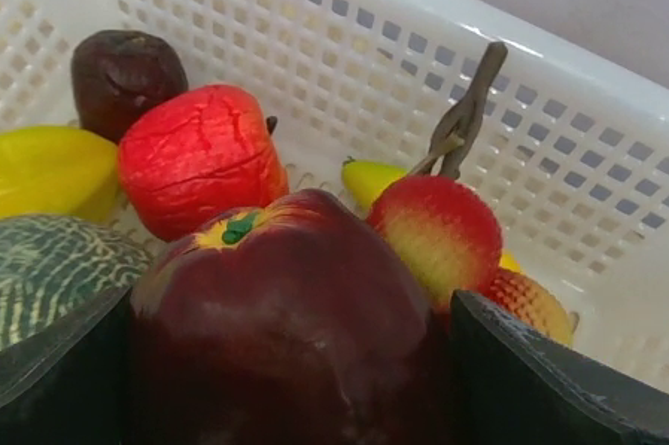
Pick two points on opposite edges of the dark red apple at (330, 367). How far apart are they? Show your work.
Actual span ≈ 6.0 cm
Opposite edges: (130, 367), (450, 367)
Span in pixels = 450 − 130 = 320 px
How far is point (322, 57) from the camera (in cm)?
25.5
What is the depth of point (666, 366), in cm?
23.5
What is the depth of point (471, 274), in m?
0.17
